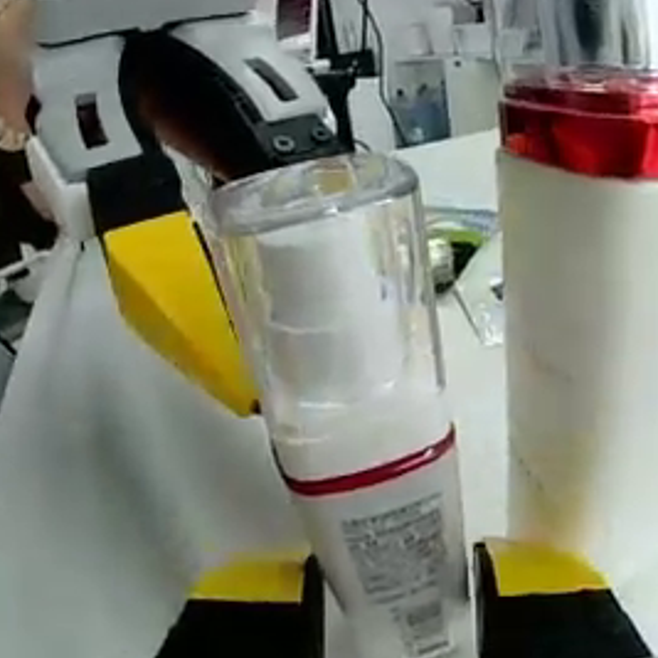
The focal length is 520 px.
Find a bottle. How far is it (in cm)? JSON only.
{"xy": [321, 245], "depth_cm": 5.9}
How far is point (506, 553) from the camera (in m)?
0.099
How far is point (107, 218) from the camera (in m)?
0.102
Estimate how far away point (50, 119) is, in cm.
11.0
